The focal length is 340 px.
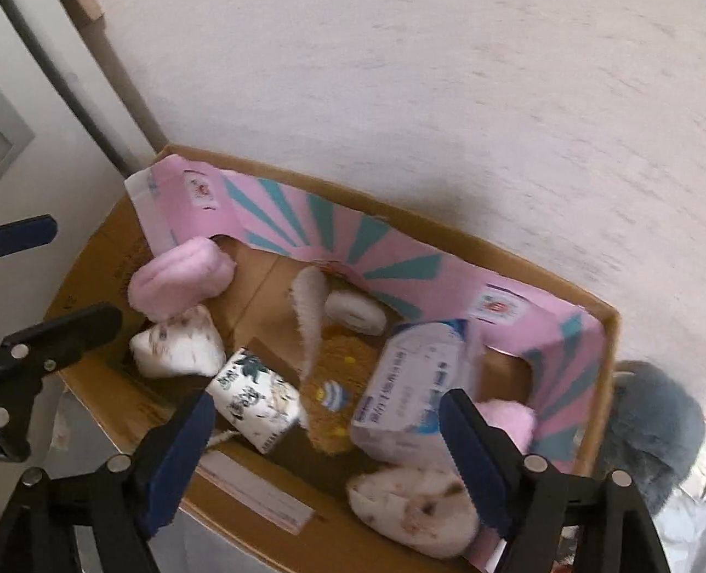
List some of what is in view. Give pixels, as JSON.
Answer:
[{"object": "blurred white-and-blue wipes pack", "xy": [406, 391]}]

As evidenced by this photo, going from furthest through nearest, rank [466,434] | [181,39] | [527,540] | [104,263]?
[104,263] → [181,39] → [466,434] → [527,540]

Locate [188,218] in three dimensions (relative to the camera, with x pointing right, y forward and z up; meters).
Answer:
(-0.130, 0.243, 0.055)

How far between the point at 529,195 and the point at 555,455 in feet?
0.405

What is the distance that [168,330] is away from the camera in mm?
215

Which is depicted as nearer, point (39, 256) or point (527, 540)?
point (527, 540)

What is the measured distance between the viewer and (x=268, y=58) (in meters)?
0.142

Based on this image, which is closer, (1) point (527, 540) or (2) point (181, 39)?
(1) point (527, 540)

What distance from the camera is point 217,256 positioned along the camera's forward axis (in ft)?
0.770

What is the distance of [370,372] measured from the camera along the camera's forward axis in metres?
0.193

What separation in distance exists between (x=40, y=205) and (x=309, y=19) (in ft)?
0.789

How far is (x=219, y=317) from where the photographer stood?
0.767 feet

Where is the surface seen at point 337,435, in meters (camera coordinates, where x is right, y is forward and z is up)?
(-0.008, 0.181, -0.086)

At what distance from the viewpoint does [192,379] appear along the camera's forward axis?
0.722 ft

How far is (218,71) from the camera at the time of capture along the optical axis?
16.0 centimetres

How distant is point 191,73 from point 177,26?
1.43 inches

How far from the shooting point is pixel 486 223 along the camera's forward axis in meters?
0.167
